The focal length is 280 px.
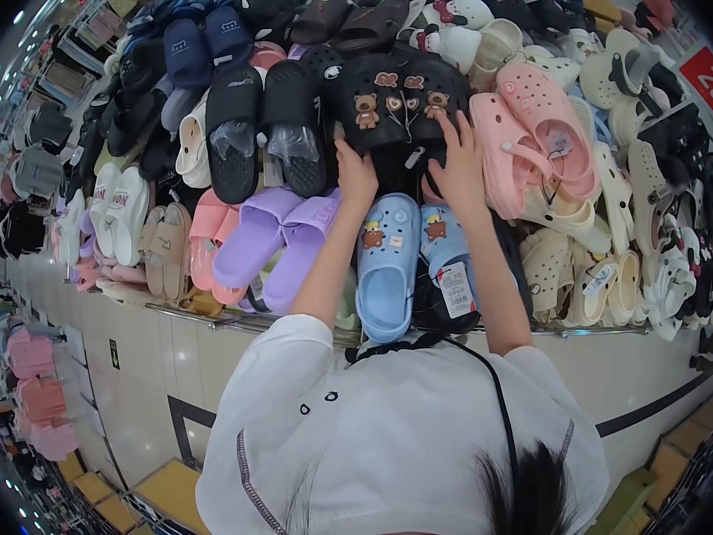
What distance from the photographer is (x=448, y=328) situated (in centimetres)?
48.8

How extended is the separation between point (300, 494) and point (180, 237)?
2.009 feet

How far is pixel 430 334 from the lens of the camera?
0.510 meters

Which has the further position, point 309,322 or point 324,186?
point 324,186

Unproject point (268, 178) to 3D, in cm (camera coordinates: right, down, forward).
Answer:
(-17.0, -17.4, 49.5)

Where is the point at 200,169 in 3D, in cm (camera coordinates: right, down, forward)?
(-32.5, -20.6, 48.0)

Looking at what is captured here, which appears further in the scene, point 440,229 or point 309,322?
point 440,229

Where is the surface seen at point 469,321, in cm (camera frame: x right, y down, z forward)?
(20.4, 9.7, 45.8)

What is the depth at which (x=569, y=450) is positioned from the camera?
0.141m

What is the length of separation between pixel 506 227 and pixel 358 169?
0.289 meters

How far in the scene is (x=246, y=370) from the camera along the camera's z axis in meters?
0.275

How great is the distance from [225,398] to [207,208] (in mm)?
453

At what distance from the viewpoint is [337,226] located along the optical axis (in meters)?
0.383

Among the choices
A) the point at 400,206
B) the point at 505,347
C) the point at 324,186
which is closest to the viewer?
the point at 505,347

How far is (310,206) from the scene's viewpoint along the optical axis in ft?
1.495

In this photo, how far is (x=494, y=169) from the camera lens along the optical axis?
0.337 meters

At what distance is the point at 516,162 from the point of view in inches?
14.83

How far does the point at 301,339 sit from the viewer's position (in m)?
0.311

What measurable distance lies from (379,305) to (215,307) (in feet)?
1.652

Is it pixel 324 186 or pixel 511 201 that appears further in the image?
pixel 324 186

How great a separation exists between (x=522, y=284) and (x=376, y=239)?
0.289 metres

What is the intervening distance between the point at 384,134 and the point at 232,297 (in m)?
0.446

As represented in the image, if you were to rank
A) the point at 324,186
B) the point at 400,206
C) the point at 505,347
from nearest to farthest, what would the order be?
the point at 505,347
the point at 400,206
the point at 324,186
